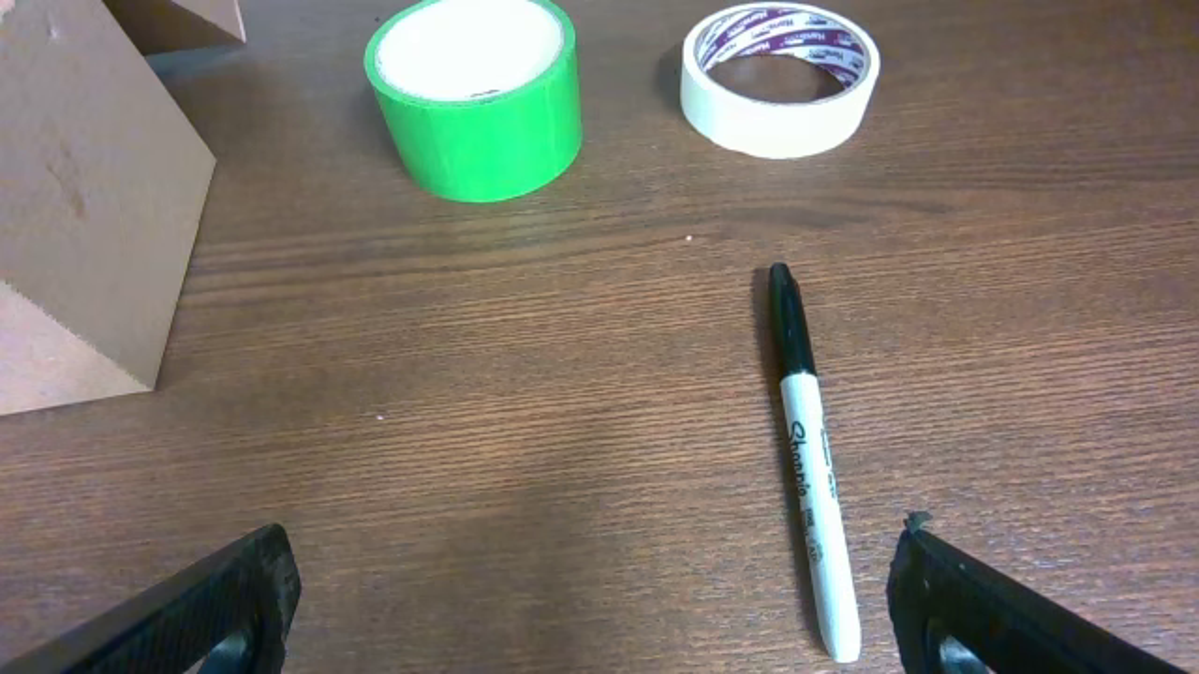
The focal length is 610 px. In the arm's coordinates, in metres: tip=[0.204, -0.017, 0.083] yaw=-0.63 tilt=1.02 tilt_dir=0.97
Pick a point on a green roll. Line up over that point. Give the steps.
Green roll: pixel (473, 62)
Spot straight below the gripper: (612, 642)
Gap right in the picture ≈ -0.064 m
Gap up in the picture ≈ 0.248 m
Picture right, in the arm's axes = (cos(yaw), sin(yaw)) = (cos(-0.63), sin(-0.63)) = (0.808, -0.589)
Picture up, in the arm's axes = (-sin(yaw), cos(yaw)) = (0.589, 0.808)
Move = gap right · picture right + gap up · picture up = -0.064 · (0.808, -0.589) + 0.248 · (0.589, 0.808) = (0.094, 0.238) m
Target = tip + move = (0.204, -0.017) + (0.094, 0.238) = (0.298, 0.221) m
Length of the move = √(0.094² + 0.238²) = 0.256 m
Lined up before moving (within 0.02 m)? 0.256 ≥ 0.02, so no
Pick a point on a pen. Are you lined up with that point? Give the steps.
Pen: pixel (800, 386)
Spot straight below the gripper: (612, 642)
Gap right in the picture ≈ 0.064 m
Gap up in the picture ≈ 0.077 m
Picture right, in the arm's axes = (cos(yaw), sin(yaw)) = (cos(-0.63), sin(-0.63)) = (0.808, -0.589)
Picture up, in the arm's axes = (-sin(yaw), cos(yaw)) = (0.589, 0.808)
Move = gap right · picture right + gap up · picture up = 0.064 · (0.808, -0.589) + 0.077 · (0.589, 0.808) = (0.097, 0.025) m
Target = tip + move = (0.204, -0.017) + (0.097, 0.025) = (0.301, 0.008) m
Length of the move = √(0.097² + 0.025²) = 0.100 m
Lined up (within 0.02 m)? 0.100 ≥ 0.02, so no
